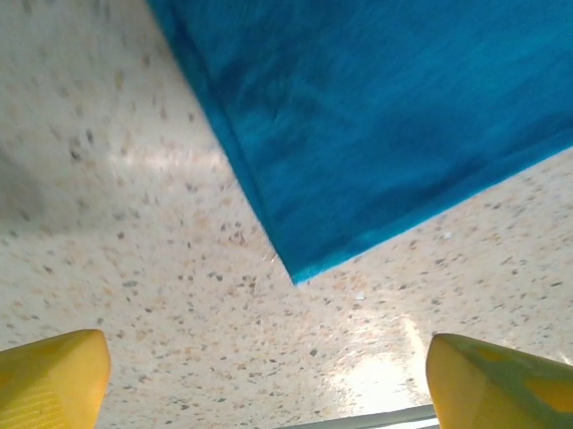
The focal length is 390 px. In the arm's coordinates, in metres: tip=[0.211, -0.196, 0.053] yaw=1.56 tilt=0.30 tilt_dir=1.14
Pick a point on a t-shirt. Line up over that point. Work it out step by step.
T-shirt: pixel (360, 101)
Going straight down, the gripper lands at: (231, 245)
Gap right in the picture ≈ 0.038 m
Gap up in the picture ≈ 0.045 m
Picture right, in the arm's axes = (cos(yaw), sin(yaw)) = (cos(1.56), sin(1.56)) = (0.011, 1.000)
Picture up, in the arm's axes = (-sin(yaw), cos(yaw)) = (-1.000, 0.011)
Move = gap right × picture right + gap up × picture up = 0.038 × (0.011, 1.000) + 0.045 × (-1.000, 0.011) = (-0.045, 0.038) m
Target = tip + move = (0.211, -0.196) + (-0.045, 0.038) = (0.166, -0.158) m
Length of the move = √((-0.045)² + 0.038²) = 0.059 m
Already lined up (within 0.02 m)? 0.059 ≥ 0.02, so no
